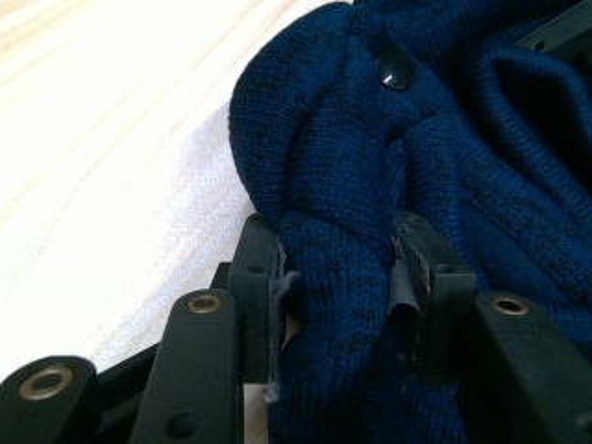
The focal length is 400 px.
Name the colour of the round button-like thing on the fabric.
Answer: It is black.
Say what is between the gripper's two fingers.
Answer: A fold of knitted fabric is between the gripper's fingers.
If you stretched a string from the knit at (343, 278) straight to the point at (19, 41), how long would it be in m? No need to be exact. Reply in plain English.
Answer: Measured in 3D, the distance from the knit at (343, 278) to the point at (19, 41) is 0.14 m.
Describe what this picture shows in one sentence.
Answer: A black two-fingered gripper is closed around a fold of dark blue knitted fabric that lies on a pale, wood-grained surface.
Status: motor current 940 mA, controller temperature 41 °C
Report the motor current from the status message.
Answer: 940 mA
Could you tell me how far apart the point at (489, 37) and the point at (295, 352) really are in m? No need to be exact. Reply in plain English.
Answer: A straight line from the point at (489, 37) to the point at (295, 352) would be 0.10 m long.
